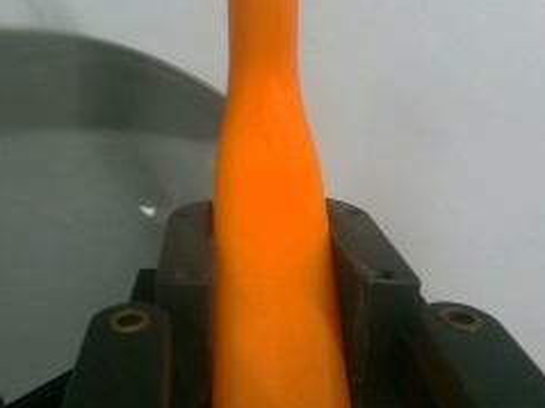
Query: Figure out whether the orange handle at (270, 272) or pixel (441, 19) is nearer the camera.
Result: orange handle at (270, 272)
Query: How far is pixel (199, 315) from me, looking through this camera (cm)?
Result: 7.6
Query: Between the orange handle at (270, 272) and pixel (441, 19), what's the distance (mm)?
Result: 202
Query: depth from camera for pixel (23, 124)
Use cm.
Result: 17.9
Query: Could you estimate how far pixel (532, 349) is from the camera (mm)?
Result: 165
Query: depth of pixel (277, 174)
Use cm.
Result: 9.9
